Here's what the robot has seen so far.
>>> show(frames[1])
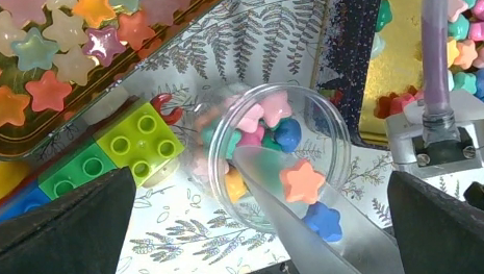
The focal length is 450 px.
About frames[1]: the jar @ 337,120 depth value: 10.6 inches
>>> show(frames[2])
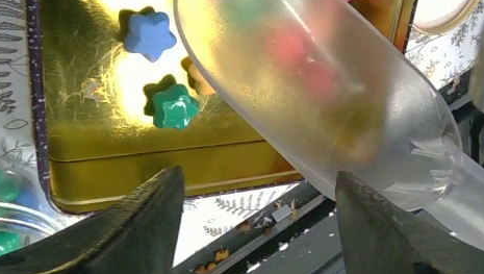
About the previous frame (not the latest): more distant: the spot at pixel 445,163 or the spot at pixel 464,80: The spot at pixel 464,80
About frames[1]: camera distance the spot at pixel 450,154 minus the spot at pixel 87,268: 2.5 inches
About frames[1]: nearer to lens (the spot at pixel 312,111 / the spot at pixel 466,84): The spot at pixel 312,111
